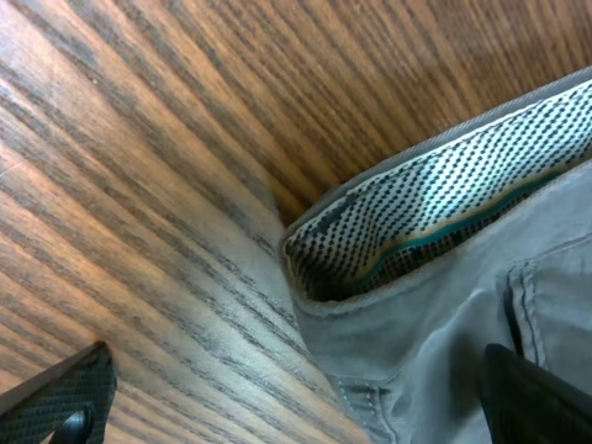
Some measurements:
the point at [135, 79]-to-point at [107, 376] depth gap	2.6 centimetres.
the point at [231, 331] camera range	10.0 centimetres.
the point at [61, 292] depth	8.5 centimetres.
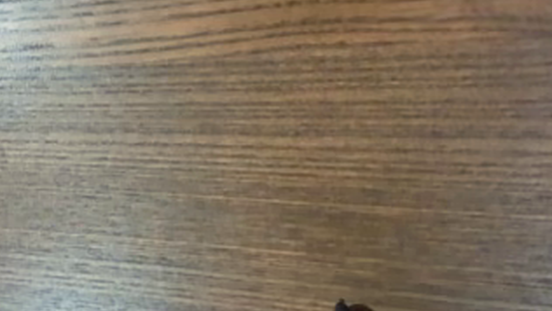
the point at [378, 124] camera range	14.7 centimetres.
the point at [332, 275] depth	15.8 centimetres.
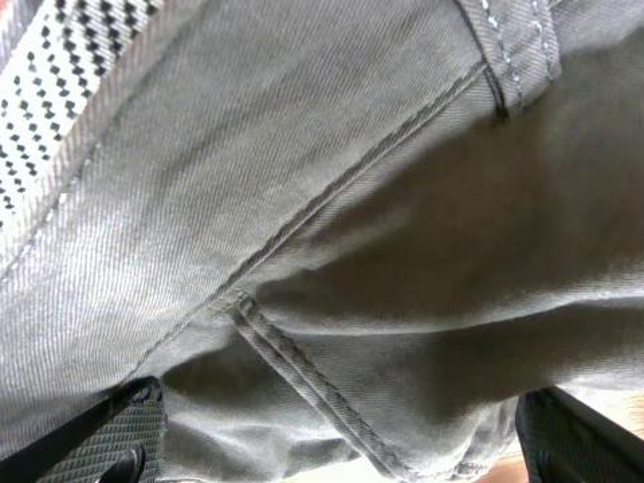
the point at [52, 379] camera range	8.1 centimetres.
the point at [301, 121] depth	6.9 centimetres.
